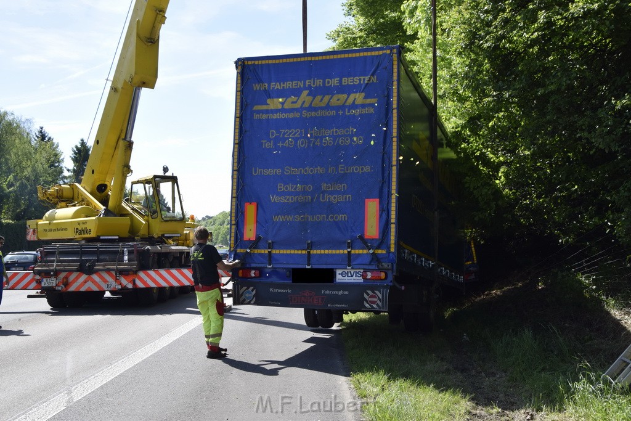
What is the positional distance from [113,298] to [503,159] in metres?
11.7

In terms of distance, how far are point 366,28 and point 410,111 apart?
1802cm

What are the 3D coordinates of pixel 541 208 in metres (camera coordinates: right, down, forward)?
(3.80, -0.04, 10.56)

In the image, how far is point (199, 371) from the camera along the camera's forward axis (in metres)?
7.27

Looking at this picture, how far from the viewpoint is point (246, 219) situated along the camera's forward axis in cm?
869

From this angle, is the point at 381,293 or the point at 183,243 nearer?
the point at 381,293

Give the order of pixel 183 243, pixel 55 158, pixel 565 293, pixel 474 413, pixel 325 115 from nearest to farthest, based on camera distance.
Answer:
1. pixel 474 413
2. pixel 325 115
3. pixel 565 293
4. pixel 183 243
5. pixel 55 158

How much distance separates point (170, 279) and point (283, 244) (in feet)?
22.4

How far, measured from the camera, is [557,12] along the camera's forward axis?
27.5 ft

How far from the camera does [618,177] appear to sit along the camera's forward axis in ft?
27.7

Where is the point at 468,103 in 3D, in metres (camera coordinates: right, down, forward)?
(2.72, -1.90, 11.24)

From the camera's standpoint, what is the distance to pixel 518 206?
11.0 metres

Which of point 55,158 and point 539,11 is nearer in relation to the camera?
point 539,11

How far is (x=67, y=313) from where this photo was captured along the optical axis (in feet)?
44.2

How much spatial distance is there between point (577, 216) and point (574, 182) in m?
0.95

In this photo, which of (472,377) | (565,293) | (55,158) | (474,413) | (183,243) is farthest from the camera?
(55,158)

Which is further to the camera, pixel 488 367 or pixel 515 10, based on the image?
pixel 515 10

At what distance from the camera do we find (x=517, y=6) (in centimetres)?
923

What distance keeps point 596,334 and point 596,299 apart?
127 centimetres

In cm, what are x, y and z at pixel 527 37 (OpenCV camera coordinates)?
(303, -247, 898)

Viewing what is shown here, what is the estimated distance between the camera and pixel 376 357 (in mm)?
7863

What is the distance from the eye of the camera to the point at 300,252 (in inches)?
332

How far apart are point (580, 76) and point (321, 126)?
3.50m
